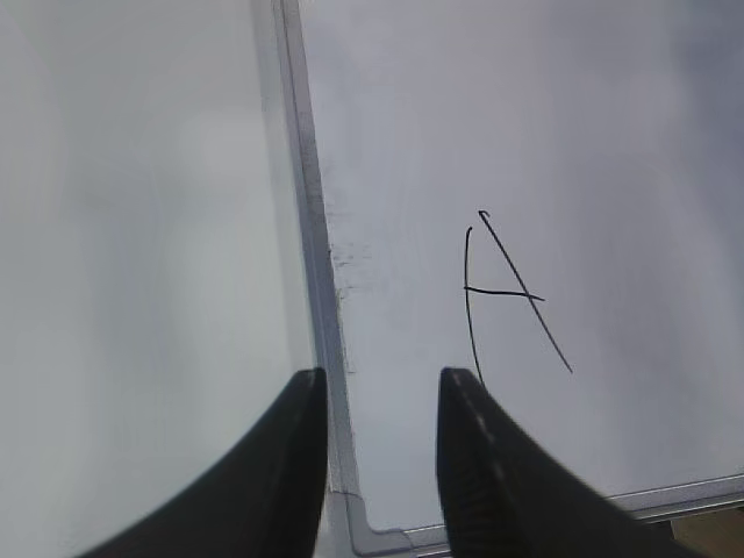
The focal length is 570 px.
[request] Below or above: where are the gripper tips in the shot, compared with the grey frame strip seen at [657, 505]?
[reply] Above.
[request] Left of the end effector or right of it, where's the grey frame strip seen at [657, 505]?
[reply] Right.
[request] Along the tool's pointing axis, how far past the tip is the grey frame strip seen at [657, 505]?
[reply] 6.9 inches.
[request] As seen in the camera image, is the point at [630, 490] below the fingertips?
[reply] Yes.
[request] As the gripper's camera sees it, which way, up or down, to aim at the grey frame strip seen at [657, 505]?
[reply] Down.
